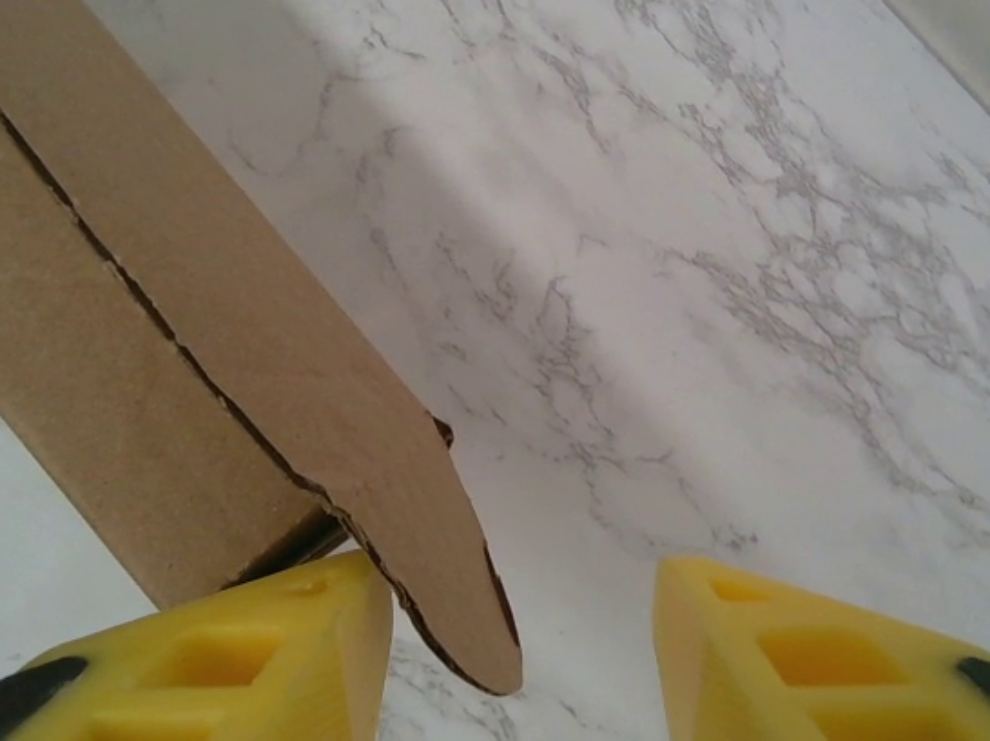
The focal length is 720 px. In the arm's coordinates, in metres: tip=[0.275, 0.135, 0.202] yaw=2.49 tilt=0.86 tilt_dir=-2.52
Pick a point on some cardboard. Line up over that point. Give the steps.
Cardboard: pixel (167, 307)
Spot straight below the gripper: (489, 588)
Offset right in the image ≈ -0.047 m
Offset up in the image ≈ 0.030 m
Image right, in the arm's axes = (cos(yaw), sin(yaw)) = (cos(2.49), sin(2.49)) = (-0.795, 0.606)
Image up, in the arm's axes = (-sin(yaw), cos(yaw)) = (-0.606, -0.795)
Move = offset right × image right + offset up × image up = -0.047 × (-0.795, 0.606) + 0.030 × (-0.606, -0.795) = (0.019, -0.052) m
New position = tip + move = (0.275, 0.135) + (0.019, -0.052) = (0.294, 0.083) m
Length of the move = √(0.019² + (-0.052)²) = 0.055 m
Already lined up (within 0.02 m)? 0.055 ≥ 0.02, so no
